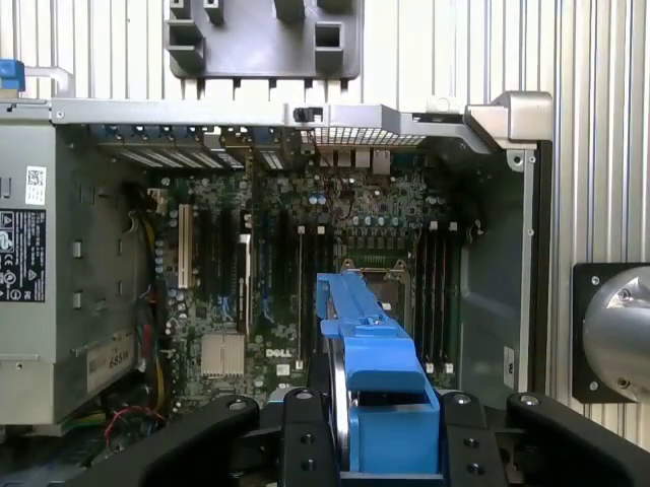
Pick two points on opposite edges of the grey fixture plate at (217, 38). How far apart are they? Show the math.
Real size ≈ 20.4 cm
Edges: (167, 39), (362, 39)
Apparent size = 362 - 167 = 195 px
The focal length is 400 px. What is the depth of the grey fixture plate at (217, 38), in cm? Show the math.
Depth = focal length × real size / apparent size = 400 × 20.4 / 195 = 41.8 cm
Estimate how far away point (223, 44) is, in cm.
43.1
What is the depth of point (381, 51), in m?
0.439
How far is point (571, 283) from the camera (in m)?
0.450
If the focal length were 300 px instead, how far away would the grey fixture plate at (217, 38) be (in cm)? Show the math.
Depth = focal length × real size / apparent size = 300 × 20.4 / 195 = 31.4 cm
